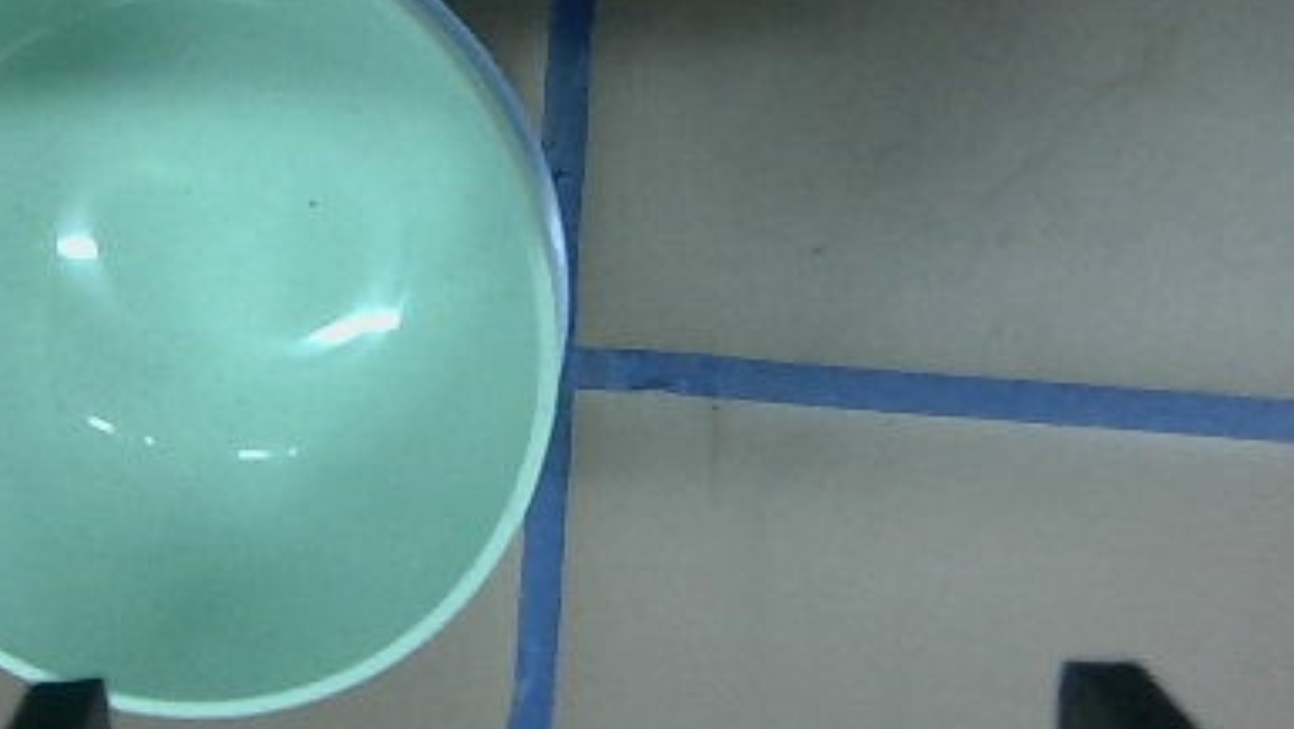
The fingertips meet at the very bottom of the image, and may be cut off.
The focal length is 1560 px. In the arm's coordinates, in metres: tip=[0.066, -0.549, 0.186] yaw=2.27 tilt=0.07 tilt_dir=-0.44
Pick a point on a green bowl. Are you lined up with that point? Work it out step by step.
Green bowl: pixel (149, 424)
Going straight down, the gripper lands at: (566, 279)
Gap right in the image ~ -0.092 m
Gap up in the image ~ -0.027 m
Image right, in the arm's axes = (cos(yaw), sin(yaw)) = (cos(2.27), sin(2.27)) = (-0.644, 0.765)
Image up, in the arm's axes = (-sin(yaw), cos(yaw)) = (-0.765, -0.644)
Move = gap right * image right + gap up * image up = -0.092 * (-0.644, 0.765) + (-0.027) * (-0.765, -0.644) = (0.080, -0.053) m
New position = tip + move = (0.066, -0.549) + (0.080, -0.053) = (0.146, -0.602) m
Distance to move = sqrt(0.080**2 + (-0.053)**2) = 0.096 m
Lined up (within 0.02 m)? 0.096 >= 0.02, so no
